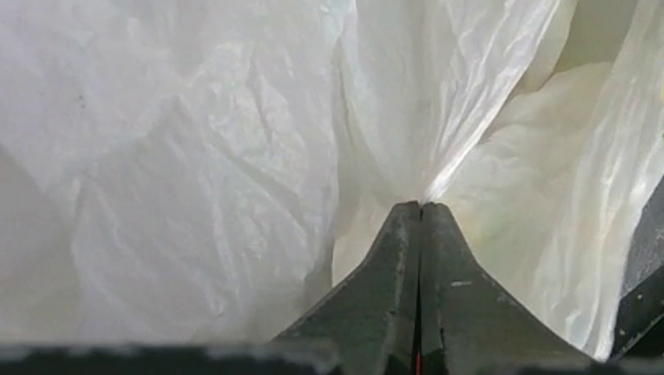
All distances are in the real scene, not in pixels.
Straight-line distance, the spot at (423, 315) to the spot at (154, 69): 3.8 inches.
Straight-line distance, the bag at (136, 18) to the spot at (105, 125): 1.0 inches.
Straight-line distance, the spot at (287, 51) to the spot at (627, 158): 4.6 inches.
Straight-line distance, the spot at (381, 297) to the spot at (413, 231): 1.3 inches.
